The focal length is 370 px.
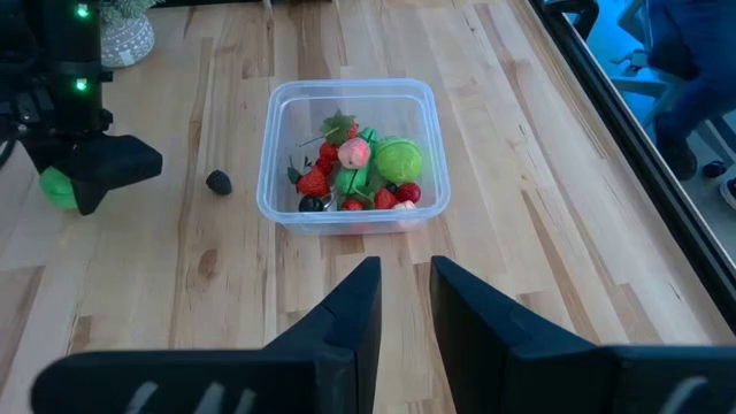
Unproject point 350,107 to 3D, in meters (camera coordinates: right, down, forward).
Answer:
(-0.028, -0.114, 0.421)

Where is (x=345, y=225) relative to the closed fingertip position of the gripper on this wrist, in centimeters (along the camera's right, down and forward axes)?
(-3.9, -0.2, 24.7)

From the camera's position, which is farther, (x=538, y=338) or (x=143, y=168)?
(x=143, y=168)

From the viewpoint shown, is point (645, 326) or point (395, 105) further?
point (395, 105)

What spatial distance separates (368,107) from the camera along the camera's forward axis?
42.2 centimetres

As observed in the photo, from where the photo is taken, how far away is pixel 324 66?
51.2 cm

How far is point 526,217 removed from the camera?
15.45 inches

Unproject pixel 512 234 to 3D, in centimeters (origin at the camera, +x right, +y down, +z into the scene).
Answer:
(14.1, 2.6, 38.3)

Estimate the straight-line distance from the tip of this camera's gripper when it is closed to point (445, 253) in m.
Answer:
0.270

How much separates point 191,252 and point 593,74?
0.534 metres

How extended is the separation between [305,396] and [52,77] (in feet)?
1.104

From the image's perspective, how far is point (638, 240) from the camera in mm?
380

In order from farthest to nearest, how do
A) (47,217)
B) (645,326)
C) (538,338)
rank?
(47,217)
(645,326)
(538,338)

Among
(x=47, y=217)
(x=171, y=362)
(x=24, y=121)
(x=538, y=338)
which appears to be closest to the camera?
(x=171, y=362)

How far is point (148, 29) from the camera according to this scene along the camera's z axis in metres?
0.501

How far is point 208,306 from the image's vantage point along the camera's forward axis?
34.1 centimetres

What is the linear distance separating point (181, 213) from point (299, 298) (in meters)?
0.162

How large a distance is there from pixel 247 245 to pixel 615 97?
473 mm

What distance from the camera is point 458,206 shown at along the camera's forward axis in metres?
0.399

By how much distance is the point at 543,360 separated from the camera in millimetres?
48

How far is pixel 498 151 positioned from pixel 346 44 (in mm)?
271

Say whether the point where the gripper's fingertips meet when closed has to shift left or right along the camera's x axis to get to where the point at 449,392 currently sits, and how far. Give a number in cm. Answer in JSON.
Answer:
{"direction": "right", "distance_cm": 5.1}

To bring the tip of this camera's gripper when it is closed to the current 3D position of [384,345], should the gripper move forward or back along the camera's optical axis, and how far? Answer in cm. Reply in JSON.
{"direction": "forward", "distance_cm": 21.6}

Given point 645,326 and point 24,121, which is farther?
point 645,326

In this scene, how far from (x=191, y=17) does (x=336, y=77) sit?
0.870 feet

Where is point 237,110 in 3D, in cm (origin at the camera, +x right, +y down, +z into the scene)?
(-17.4, -12.3, 46.7)

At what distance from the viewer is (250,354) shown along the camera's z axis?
0.117ft
